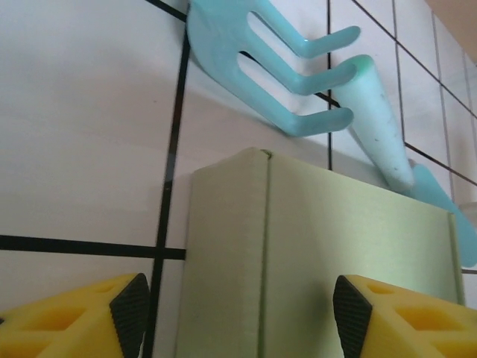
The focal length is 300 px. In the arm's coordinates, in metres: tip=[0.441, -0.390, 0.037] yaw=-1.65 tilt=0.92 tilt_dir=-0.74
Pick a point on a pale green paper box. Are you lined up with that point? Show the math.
Pale green paper box: at (335, 224)
Going straight down, the gripper lands at: (241, 288)
Error right in the image ≈ 0.029 m
Error up in the image ≈ 0.020 m
Image right, in the arm's axes = (cos(yaw), sin(yaw)) = (cos(-1.65), sin(-1.65)) = (-0.079, -0.997)
Image up, in the arm's axes = (-sin(yaw), cos(yaw)) = (0.997, -0.079)
Move = error right × image right + error up × image up = 0.029 × (-0.079, -0.997) + 0.020 × (0.997, -0.079) = (0.018, -0.030) m
Goal = tip + move = (0.441, -0.390) + (0.018, -0.030) = (0.459, -0.420) m
Length of the move = √(0.018² + (-0.030)²) = 0.035 m
Lined up (within 0.02 m)? 0.035 ≥ 0.02, so no
